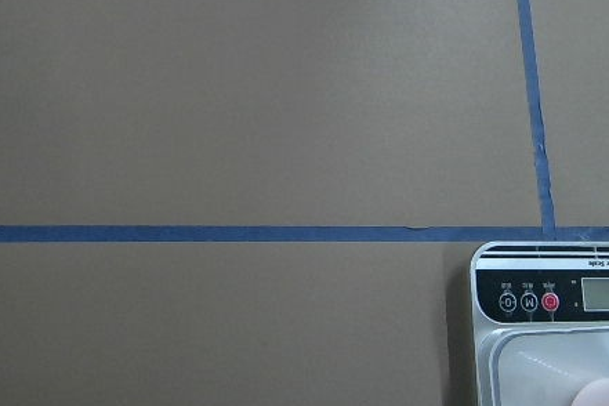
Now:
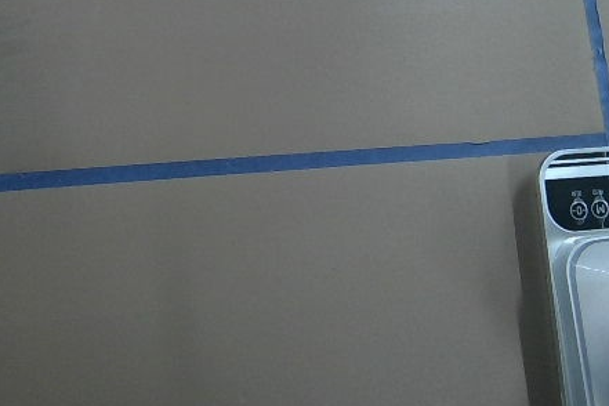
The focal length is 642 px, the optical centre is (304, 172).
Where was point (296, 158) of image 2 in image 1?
[235, 230]
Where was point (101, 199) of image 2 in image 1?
[39, 257]
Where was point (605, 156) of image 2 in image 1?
[537, 250]
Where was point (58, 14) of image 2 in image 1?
[19, 77]
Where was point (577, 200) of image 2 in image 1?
[507, 292]
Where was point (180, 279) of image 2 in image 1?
[107, 342]
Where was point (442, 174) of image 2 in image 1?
[378, 256]
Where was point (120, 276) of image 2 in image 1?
[49, 335]
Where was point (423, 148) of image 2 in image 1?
[361, 229]
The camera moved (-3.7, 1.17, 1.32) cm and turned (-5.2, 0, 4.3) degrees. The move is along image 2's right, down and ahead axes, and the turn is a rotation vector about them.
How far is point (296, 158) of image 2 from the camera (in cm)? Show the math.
In image 1: (235, 230)
Lens distortion: small
With the camera's turn undone = (235, 230) rotated by (5.2, 0, -4.3) degrees = (238, 177)
Parallax in x = 238 - 296 = -58 px
Pixels from centre = 238 - 304 = -66 px
Depth = (focal length * move right - pixels from centre * move ahead) / parallax = (642 * (-3.7) - (-66) * 1.32) / (-58) = (-2375.4 - (-87.12)) / (-58) = -2288.28 / (-58) = 39.5 cm
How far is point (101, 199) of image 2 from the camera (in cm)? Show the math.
In image 1: (39, 257)
Lens distortion: small
With the camera's turn undone = (39, 257) rotated by (5.2, 0, -4.3) degrees = (46, 218)
Parallax in x = 46 - 101 = -55 px
Pixels from centre = 46 - 304 = -258 px
Depth = (focal length * move right - pixels from centre * move ahead) / parallax = (642 * (-3.7) - (-258) * 1.32) / (-55) = (-2375.4 - (-340.56)) / (-55) = -2034.84 / (-55) = 37.0 cm
